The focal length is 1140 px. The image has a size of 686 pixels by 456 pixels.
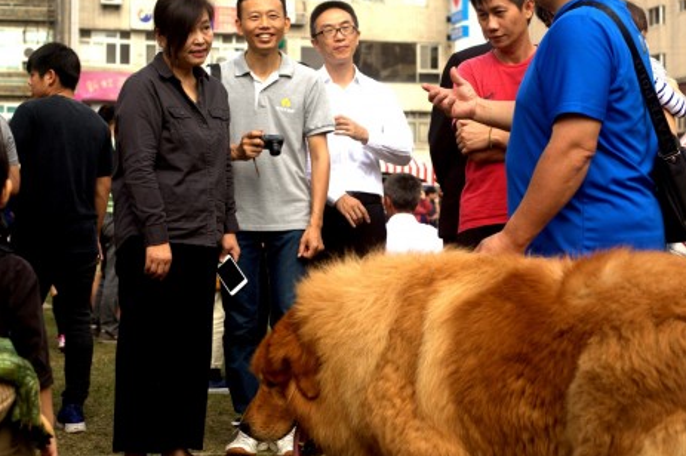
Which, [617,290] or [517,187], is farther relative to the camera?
[517,187]

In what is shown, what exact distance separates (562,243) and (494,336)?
2.41 feet

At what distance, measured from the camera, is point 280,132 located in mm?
6409

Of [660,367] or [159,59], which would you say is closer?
[660,367]

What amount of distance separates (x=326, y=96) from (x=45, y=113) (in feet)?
6.44

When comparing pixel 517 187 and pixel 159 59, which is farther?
pixel 159 59

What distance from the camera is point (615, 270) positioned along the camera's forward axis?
3.26 m

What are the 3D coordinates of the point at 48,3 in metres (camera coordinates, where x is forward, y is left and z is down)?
(58.44, 15.11, -11.51)

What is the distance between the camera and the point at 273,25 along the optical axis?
646 centimetres

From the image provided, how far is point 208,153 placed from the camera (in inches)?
225

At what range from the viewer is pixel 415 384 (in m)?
3.50

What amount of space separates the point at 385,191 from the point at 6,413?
19.6 feet

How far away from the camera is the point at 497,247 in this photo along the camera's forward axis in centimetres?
389

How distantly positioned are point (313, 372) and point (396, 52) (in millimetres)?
52372

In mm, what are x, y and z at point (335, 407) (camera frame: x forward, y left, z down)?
(3825, 25, 604)

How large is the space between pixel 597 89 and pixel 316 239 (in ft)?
9.18

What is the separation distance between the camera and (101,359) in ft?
34.5

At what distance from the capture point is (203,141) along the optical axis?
18.6 ft

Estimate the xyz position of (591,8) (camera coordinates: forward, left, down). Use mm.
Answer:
(3828, -844, -747)

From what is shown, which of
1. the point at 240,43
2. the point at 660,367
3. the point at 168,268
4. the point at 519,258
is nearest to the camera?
the point at 660,367

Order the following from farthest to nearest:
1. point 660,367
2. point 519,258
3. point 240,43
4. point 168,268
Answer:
point 240,43 → point 168,268 → point 519,258 → point 660,367

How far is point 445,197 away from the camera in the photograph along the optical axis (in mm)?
6191

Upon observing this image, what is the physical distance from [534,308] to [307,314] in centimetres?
94
